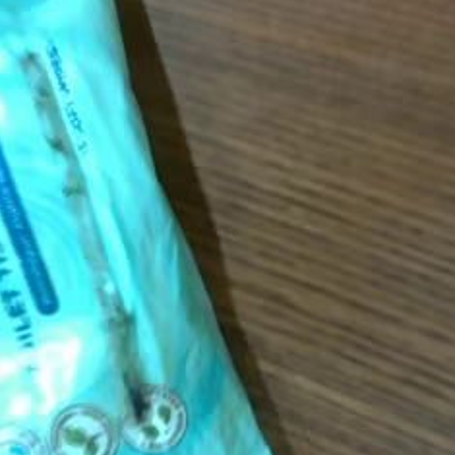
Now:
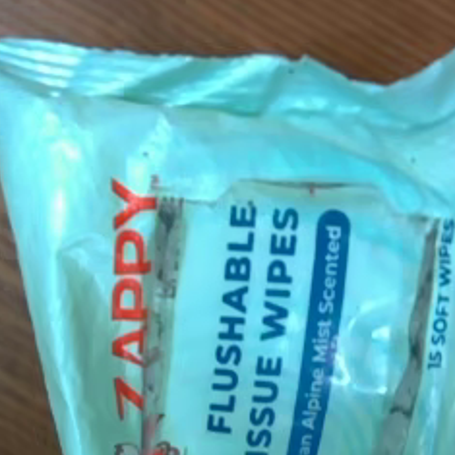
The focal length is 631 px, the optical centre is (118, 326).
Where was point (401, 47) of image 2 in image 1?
out of view
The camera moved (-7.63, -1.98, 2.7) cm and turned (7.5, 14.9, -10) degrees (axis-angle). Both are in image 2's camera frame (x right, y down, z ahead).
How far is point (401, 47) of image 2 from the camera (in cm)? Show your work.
Match in image 1: out of view, so can't triangulate
Estimated depth ≈ 11.9 cm
